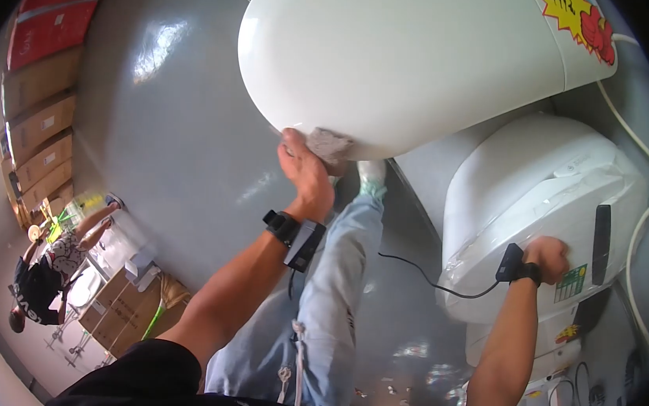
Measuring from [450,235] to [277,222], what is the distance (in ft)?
1.60

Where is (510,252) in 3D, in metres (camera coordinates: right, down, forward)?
(0.331, 0.077, 0.326)

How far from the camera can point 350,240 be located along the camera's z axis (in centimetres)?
58.7

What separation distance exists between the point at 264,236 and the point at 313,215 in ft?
0.26

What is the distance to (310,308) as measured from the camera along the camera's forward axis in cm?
47.4

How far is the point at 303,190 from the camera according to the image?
1.228 feet

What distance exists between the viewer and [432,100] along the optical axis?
314 millimetres

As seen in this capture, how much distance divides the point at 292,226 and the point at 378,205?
56.2cm

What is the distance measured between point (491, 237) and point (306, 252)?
0.39m

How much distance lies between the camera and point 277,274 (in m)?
0.34

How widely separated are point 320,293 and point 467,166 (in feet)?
1.89

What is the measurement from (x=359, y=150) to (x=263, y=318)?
400mm

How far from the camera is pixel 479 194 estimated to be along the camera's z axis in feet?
1.66

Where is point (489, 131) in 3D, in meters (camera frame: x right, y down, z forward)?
(0.539, -0.246, 0.631)

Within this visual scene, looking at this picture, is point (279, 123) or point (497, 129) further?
point (497, 129)

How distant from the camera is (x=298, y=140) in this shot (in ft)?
1.25

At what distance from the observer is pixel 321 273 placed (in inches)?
20.46

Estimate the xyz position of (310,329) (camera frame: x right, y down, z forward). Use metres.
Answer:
(-0.027, 0.255, 0.443)

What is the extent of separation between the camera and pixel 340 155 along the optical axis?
35.9 centimetres
